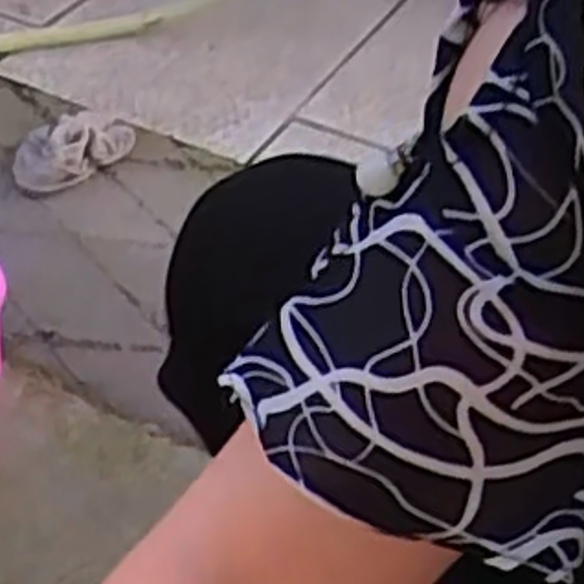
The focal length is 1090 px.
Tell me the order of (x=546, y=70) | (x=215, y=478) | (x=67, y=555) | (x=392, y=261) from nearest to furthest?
1. (x=546, y=70)
2. (x=392, y=261)
3. (x=215, y=478)
4. (x=67, y=555)

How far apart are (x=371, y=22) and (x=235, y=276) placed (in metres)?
0.90

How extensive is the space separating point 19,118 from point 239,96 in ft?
0.77

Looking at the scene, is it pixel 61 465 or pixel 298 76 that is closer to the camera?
pixel 61 465

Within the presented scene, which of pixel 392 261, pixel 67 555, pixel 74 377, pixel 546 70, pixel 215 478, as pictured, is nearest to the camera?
pixel 546 70

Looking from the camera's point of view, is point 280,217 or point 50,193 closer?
point 280,217

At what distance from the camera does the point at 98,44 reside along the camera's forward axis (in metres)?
1.22

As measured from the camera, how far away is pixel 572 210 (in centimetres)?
25.7

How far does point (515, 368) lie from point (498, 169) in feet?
0.16

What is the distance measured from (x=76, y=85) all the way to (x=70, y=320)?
1.060 feet

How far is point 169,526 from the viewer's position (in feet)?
1.11

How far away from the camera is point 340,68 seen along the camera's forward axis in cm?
124.8

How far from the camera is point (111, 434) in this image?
2.884 feet

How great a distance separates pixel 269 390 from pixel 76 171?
78.9cm

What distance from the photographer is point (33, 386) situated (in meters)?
0.91

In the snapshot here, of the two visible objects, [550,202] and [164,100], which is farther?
[164,100]

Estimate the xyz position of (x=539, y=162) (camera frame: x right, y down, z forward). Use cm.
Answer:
(5.5, -2.8, 25.8)

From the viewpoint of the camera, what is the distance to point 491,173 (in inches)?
10.29

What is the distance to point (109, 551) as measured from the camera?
78.2 centimetres

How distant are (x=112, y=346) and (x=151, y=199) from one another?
172mm

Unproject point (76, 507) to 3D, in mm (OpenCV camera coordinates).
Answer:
(-163, 162, 805)

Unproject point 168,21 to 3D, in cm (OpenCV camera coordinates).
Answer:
(-13.9, -29.8, 124.9)

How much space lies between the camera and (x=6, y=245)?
3.295 feet
